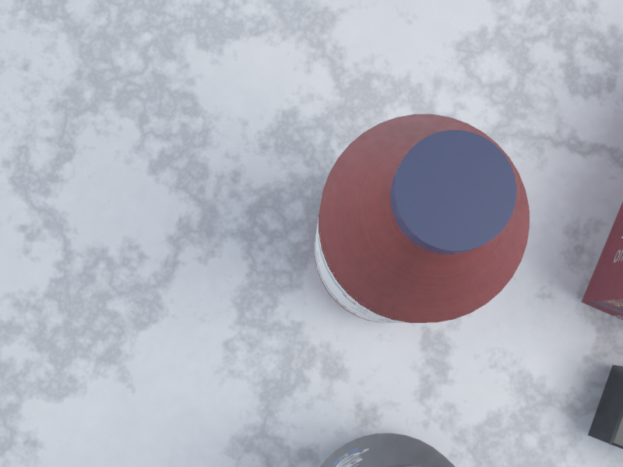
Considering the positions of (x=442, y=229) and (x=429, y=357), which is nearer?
(x=442, y=229)

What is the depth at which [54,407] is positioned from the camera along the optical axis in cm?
43.8

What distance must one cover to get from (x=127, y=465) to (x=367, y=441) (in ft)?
0.36

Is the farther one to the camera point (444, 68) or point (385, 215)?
point (444, 68)

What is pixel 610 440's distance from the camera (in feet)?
1.33

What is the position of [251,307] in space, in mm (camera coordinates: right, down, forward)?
(-27, 33, 443)

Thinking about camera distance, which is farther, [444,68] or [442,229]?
[444,68]

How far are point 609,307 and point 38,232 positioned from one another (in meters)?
0.26

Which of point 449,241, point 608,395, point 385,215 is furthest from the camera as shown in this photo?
point 608,395

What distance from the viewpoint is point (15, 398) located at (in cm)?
43.8

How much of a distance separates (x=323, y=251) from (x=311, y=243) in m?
0.13

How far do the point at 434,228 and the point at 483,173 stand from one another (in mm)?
18

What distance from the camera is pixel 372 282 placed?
0.29m

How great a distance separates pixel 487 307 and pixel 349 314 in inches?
2.48

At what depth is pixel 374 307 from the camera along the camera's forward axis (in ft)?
0.98

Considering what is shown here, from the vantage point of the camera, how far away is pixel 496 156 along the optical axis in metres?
0.24

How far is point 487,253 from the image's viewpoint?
0.27 meters

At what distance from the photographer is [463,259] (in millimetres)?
267

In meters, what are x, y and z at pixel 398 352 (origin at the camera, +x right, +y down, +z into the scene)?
(0.039, 0.054, 0.441)

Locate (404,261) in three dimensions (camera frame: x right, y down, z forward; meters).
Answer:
(0.026, 0.008, 0.271)

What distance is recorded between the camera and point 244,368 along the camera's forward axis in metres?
0.44

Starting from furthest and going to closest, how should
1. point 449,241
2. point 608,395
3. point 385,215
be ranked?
point 608,395, point 385,215, point 449,241
